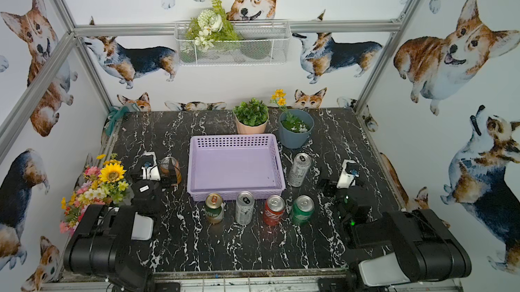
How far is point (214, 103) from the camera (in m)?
1.265
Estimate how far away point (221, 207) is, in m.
0.825
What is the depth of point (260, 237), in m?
0.864
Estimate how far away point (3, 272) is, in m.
0.636
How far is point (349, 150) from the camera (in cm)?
109.7
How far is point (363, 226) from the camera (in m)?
0.652
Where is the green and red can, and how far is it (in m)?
(214, 206), 0.824 m
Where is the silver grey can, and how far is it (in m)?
(244, 212), 0.804 m
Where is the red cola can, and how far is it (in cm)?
(275, 205), 81.6 cm
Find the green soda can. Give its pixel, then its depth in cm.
(303, 206), 81.4 cm
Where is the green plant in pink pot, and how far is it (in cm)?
(251, 117), 102.6 cm
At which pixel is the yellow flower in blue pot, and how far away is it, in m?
(296, 126), 1.083 m
